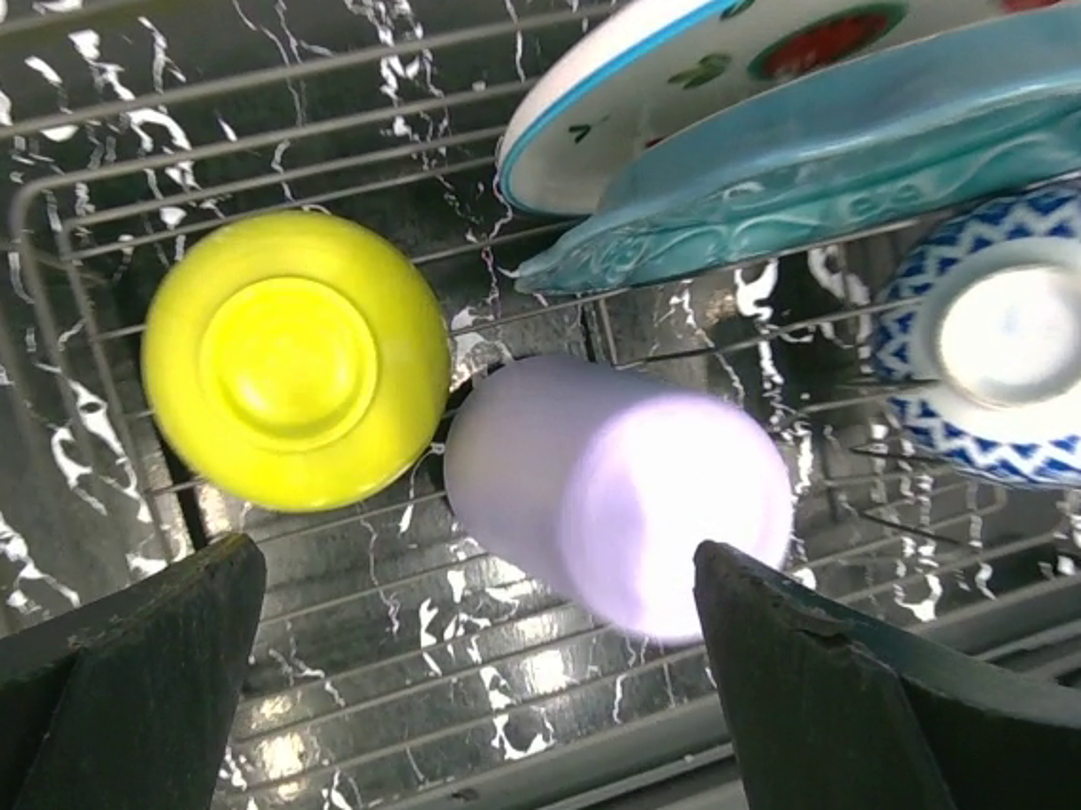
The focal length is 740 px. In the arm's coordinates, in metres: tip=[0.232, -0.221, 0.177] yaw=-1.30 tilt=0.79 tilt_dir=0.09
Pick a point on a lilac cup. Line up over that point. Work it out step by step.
Lilac cup: pixel (622, 494)
Where the gripper would land: (416, 469)
Gap right in the picture ~ 0.036 m
Gap up in the picture ~ 0.010 m (measured parallel to the ground, though from here the point appears below the landing spot)
Picture right, in the arm's axes = (cos(yaw), sin(yaw)) = (cos(-1.30), sin(-1.30)) = (0.267, -0.964)
Picture up, in the arm's axes = (-sin(yaw), cos(yaw)) = (0.964, 0.267)
Move = gap right * picture right + gap up * picture up = 0.036 * (0.267, -0.964) + 0.010 * (0.964, 0.267) = (0.019, -0.032) m
New position = tip + move = (0.232, -0.221) + (0.019, -0.032) = (0.251, -0.253) m
Distance to move = sqrt(0.019**2 + (-0.032)**2) = 0.037 m
Lined up already (within 0.02 m)? 0.037 >= 0.02, so no
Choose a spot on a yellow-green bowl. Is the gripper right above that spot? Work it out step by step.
Yellow-green bowl: pixel (296, 361)
Where the gripper would land: (416, 469)
Gap right in the picture ~ -0.043 m
Gap up in the picture ~ 0.041 m
Picture right, in the arm's axes = (cos(yaw), sin(yaw)) = (cos(-1.30), sin(-1.30)) = (0.267, -0.964)
Picture up, in the arm's axes = (-sin(yaw), cos(yaw)) = (0.964, 0.267)
Move = gap right * picture right + gap up * picture up = -0.043 * (0.267, -0.964) + 0.041 * (0.964, 0.267) = (0.028, 0.052) m
New position = tip + move = (0.232, -0.221) + (0.028, 0.052) = (0.260, -0.169) m
Distance to move = sqrt(0.028**2 + 0.052**2) = 0.059 m
Lined up (within 0.02 m)? 0.059 >= 0.02, so no
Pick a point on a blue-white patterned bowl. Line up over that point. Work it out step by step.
Blue-white patterned bowl: pixel (1002, 351)
Where the gripper would land: (416, 469)
Gap right in the picture ~ 0.188 m
Gap up in the picture ~ 0.049 m
Picture right, in the arm's axes = (cos(yaw), sin(yaw)) = (cos(-1.30), sin(-1.30)) = (0.267, -0.964)
Picture up, in the arm's axes = (-sin(yaw), cos(yaw)) = (0.964, 0.267)
Move = gap right * picture right + gap up * picture up = 0.188 * (0.267, -0.964) + 0.049 * (0.964, 0.267) = (0.097, -0.168) m
New position = tip + move = (0.232, -0.221) + (0.097, -0.168) = (0.329, -0.389) m
Distance to move = sqrt(0.097**2 + (-0.168)**2) = 0.194 m
Lined up already (within 0.02 m)? 0.194 >= 0.02, so no
